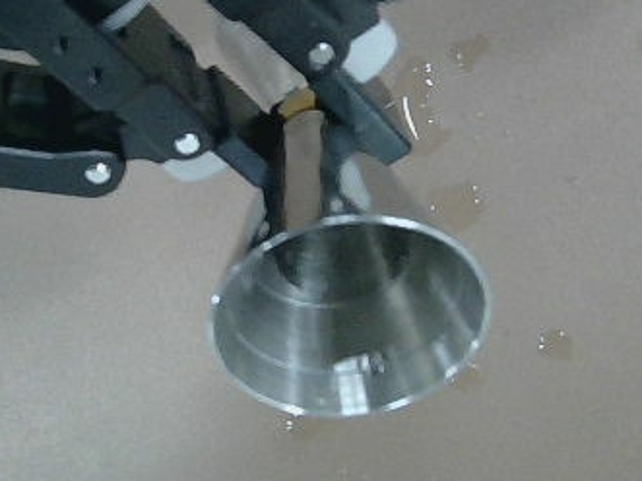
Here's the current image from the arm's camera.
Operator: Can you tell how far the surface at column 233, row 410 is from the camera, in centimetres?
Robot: approximately 36.3 centimetres
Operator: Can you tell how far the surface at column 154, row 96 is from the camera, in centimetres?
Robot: approximately 15.3 centimetres
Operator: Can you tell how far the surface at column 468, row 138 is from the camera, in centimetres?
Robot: approximately 32.0 centimetres
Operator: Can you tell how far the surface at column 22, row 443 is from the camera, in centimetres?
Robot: approximately 37.6 centimetres
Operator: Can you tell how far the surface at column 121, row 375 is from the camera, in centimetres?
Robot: approximately 36.2 centimetres
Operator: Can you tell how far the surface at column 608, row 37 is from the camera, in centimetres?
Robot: approximately 30.6 centimetres
